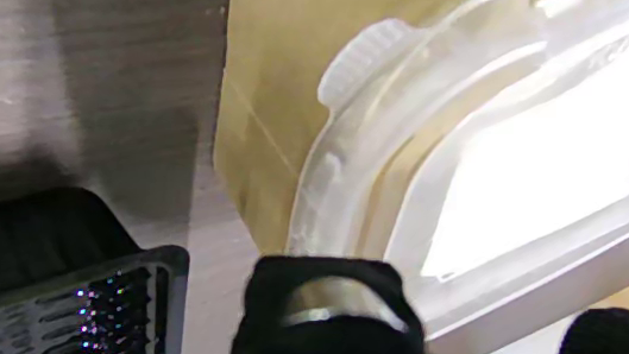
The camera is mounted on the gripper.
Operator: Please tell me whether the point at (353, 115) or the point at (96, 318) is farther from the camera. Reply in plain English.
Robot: It would be the point at (96, 318).
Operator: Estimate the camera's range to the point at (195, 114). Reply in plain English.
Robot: Looks like 173 millimeters.
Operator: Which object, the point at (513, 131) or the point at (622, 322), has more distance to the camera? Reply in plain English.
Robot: I'd go with the point at (513, 131).
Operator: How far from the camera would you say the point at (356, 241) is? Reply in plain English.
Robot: 139 millimeters or so.
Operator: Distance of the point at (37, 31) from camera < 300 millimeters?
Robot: Yes
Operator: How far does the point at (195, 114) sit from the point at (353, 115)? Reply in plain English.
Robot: That's roughly 59 millimeters.
